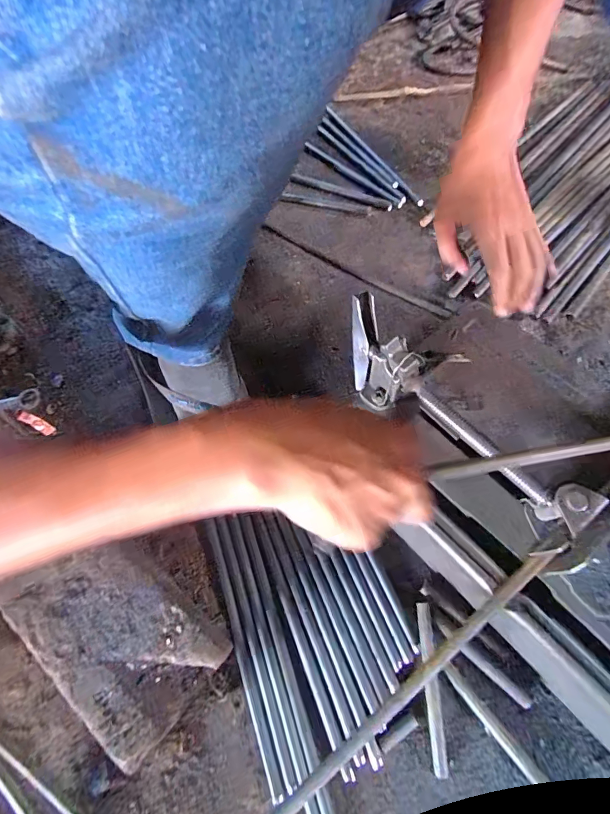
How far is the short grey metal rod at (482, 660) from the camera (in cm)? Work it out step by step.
Edges: (434, 617), (531, 707)
True span: about 12.6 cm
Apparent span = sqrt((531 - 434)^2 + (707 - 617)^2) = 132 px
Focal length: about 430 px
Distance = focal length * true span / apparent span = 430 * 12.6 / 132 = 41.0 cm
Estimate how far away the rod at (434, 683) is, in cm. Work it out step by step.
Edges: (422, 602), (442, 779)
True span: about 16.7 cm
Apparent span = sqrt((442 - 422)^2 + (779 - 602)^2) = 178 px
Distance = focal length * true span / apparent span = 430 * 16.7 / 178 = 40.3 cm
